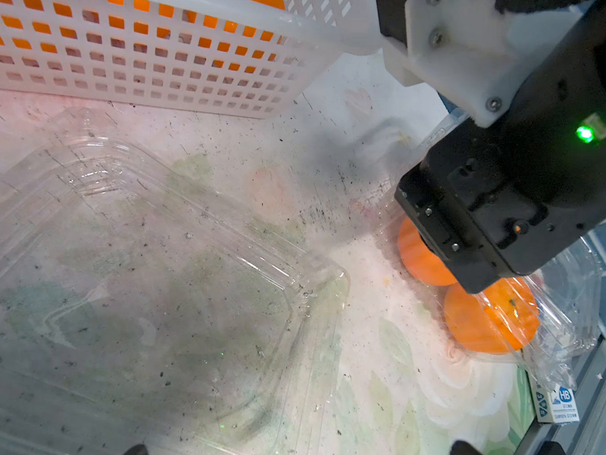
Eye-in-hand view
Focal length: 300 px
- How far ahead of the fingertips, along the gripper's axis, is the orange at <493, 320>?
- 14.5 centimetres.
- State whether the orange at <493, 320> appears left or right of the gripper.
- Right.
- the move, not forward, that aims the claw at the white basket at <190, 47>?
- Left 6.3 centimetres, up 11.8 centimetres.
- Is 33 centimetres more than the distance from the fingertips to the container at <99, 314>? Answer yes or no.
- Yes.
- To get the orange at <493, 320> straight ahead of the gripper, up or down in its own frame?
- Down.
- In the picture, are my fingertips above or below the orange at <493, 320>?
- Below.
